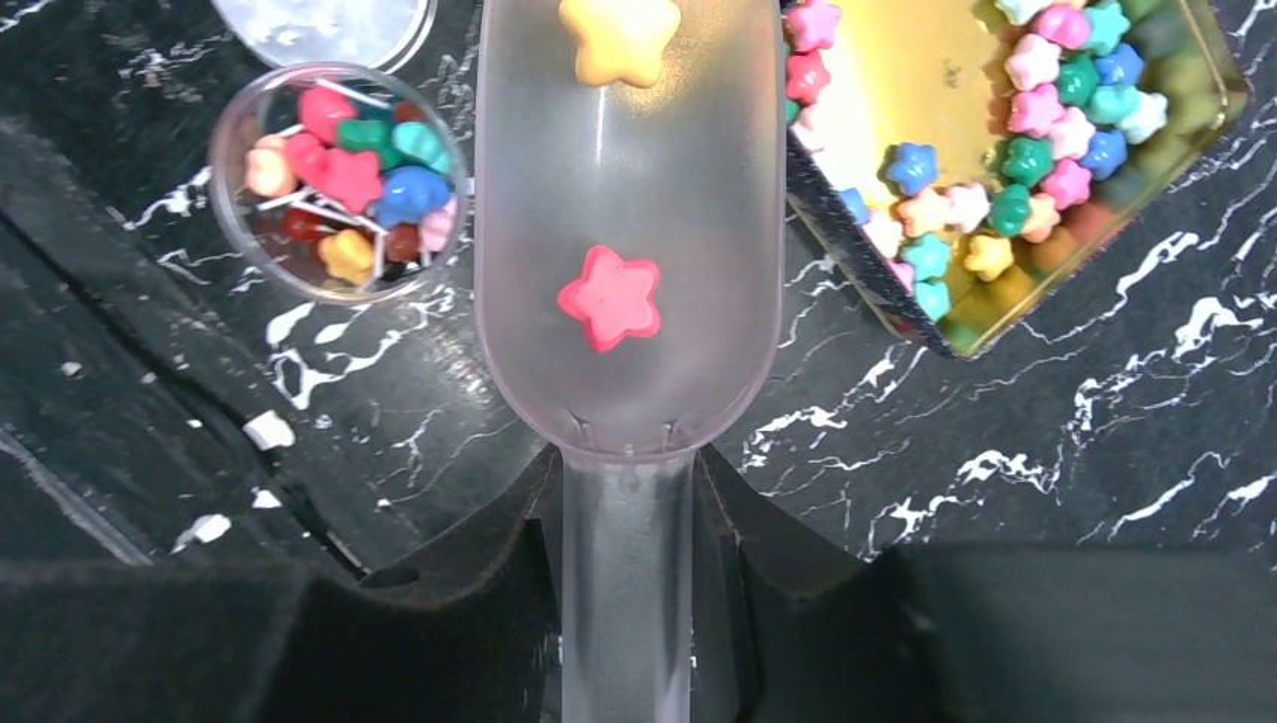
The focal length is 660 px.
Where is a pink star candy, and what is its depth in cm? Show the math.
Pixel: (610, 297)
Opposite edges: (609, 247), (609, 350)
Span in pixels = 350 - 247 = 103 px
Actual span ~ 2.0 cm
Distance = focal length * actual span / span in pixels = 660 * 2.0 / 103 = 12.8 cm
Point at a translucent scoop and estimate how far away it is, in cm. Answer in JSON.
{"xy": [628, 196], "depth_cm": 13.0}
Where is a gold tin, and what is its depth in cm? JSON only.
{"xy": [934, 76], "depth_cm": 30.3}
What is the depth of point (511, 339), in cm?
12.4
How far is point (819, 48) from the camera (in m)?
0.280
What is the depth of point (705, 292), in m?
0.128
